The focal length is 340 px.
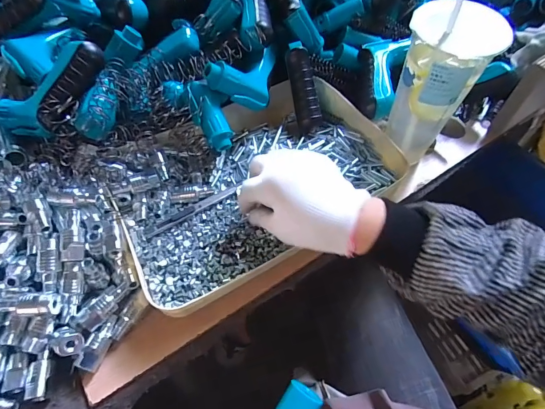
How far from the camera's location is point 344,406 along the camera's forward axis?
0.46m

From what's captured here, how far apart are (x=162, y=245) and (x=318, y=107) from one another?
10.69 inches

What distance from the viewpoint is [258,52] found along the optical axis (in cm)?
45.9

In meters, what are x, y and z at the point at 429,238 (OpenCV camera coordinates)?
(0.122, 0.026, 0.267)

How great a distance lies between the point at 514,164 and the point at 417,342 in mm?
411

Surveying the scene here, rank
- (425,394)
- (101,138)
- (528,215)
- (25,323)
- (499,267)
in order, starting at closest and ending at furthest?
(499,267)
(25,323)
(101,138)
(425,394)
(528,215)

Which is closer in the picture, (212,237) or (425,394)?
(212,237)

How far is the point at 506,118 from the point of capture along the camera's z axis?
47.2cm

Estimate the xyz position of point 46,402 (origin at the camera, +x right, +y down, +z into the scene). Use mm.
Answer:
(-212, 186, 322)

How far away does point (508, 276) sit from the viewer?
0.862 feet

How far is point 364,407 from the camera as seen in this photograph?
443 mm

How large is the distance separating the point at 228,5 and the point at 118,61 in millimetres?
158

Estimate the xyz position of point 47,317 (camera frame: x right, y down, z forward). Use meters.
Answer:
(-0.217, 0.109, 0.331)

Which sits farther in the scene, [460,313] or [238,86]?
[238,86]

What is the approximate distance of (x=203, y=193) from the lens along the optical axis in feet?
1.32

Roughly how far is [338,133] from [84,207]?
319mm

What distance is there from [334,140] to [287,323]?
1.620 feet

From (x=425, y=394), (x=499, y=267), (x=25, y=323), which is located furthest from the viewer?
(x=425, y=394)

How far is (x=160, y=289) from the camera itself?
0.33 meters

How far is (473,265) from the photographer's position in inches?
10.71

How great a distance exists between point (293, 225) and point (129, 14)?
347mm

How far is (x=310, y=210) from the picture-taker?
284mm

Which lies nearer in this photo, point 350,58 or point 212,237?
point 212,237
